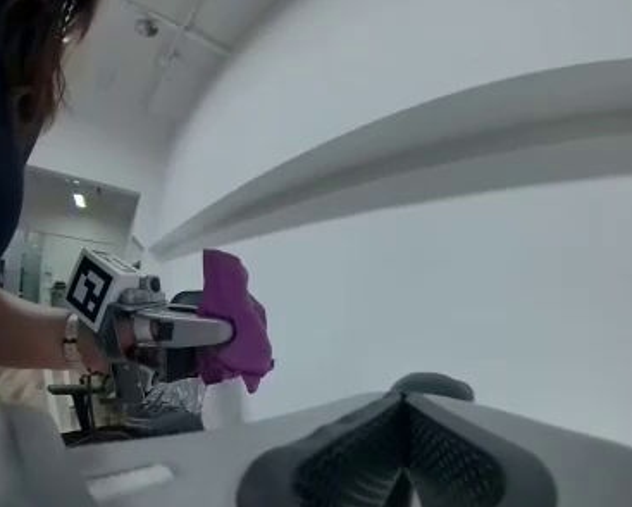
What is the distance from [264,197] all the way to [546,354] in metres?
1.115

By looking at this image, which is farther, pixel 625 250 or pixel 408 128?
pixel 408 128

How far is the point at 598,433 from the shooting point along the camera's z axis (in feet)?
0.726

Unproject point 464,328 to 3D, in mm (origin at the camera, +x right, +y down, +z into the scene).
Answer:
(307, 162, 473)

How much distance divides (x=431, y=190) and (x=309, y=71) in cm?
63.3

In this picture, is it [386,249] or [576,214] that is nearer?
[576,214]

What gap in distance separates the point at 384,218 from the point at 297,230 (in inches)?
15.26

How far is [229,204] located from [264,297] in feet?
1.572

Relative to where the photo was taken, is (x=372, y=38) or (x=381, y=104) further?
(x=372, y=38)

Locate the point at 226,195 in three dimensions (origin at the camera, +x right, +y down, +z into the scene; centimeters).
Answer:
(-38.3, -24.1, 113.0)

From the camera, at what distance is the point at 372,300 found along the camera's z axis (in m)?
0.669

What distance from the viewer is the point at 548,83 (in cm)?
28.9

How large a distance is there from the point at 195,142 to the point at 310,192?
1445mm

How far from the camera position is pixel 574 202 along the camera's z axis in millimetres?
333

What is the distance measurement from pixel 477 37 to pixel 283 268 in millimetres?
911

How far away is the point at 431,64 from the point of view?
0.450 metres

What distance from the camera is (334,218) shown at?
2.730 ft

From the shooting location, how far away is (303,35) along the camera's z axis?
99.1 centimetres

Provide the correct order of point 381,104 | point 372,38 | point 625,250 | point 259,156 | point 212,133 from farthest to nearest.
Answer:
point 212,133 > point 259,156 > point 372,38 > point 381,104 > point 625,250

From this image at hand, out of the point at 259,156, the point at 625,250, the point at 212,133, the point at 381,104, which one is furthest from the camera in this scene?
the point at 212,133

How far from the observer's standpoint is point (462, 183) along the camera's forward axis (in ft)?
1.723

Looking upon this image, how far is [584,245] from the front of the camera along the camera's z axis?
0.310 metres

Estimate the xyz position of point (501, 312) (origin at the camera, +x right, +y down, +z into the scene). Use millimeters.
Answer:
(364, 119, 417)
